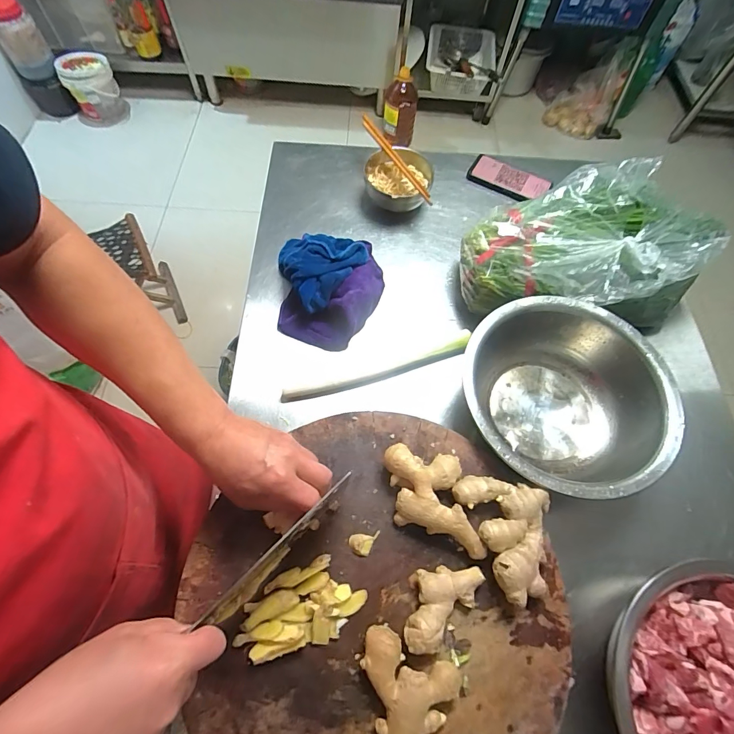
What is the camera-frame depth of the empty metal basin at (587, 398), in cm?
57.6
